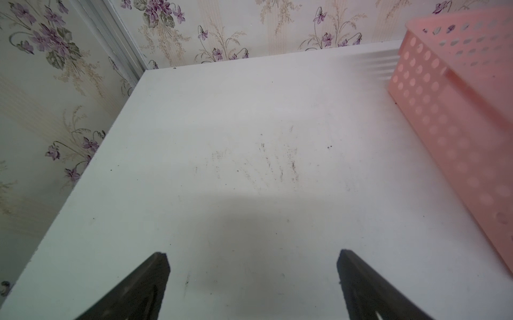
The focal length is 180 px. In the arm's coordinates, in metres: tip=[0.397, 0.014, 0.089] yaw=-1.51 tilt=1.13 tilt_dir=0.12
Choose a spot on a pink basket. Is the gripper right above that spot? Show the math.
Pink basket: pixel (451, 84)
Where the gripper would land: (265, 277)
Offset right in the image ≈ 0.184 m
Offset up in the image ≈ 0.134 m
Image right, in the arm's axes = (cos(yaw), sin(yaw)) = (cos(-1.51), sin(-1.51)) = (0.061, -0.998)
Image up, in the arm's axes = (-sin(yaw), cos(yaw)) = (0.998, 0.061)
Move = offset right × image right + offset up × image up = 0.184 × (0.061, -0.998) + 0.134 × (0.998, 0.061) = (0.145, -0.175) m
Target = tip + move = (0.397, 0.014) + (0.145, -0.175) = (0.542, -0.161) m
Distance to move = √(0.145² + (-0.175)²) = 0.227 m
Lined up (within 0.02 m)? 0.227 ≥ 0.02, so no
